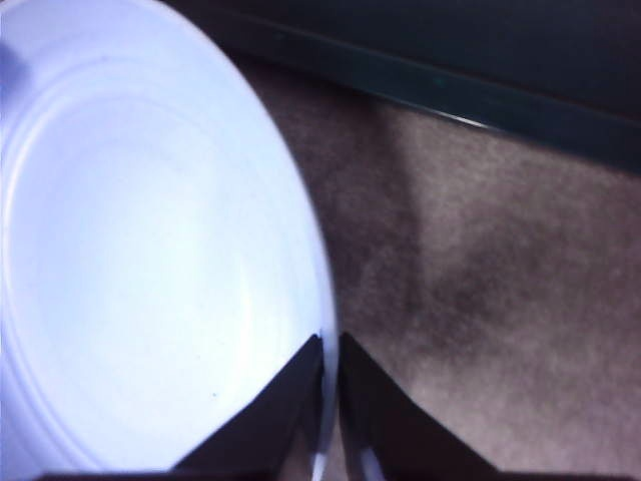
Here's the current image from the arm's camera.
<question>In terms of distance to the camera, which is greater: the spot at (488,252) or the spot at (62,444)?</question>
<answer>spot at (62,444)</answer>
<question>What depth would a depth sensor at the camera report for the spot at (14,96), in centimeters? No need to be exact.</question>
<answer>17</answer>
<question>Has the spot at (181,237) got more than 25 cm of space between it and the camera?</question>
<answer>Nope.</answer>
